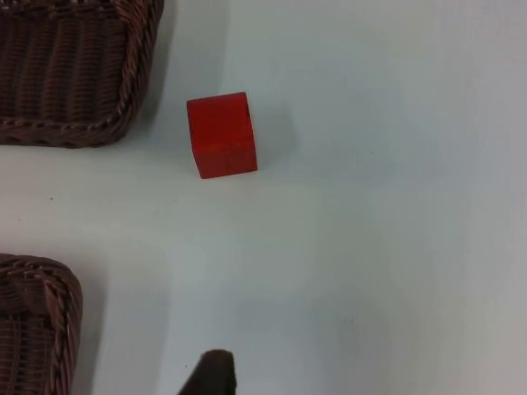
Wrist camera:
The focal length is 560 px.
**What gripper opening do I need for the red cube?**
2.0 inches

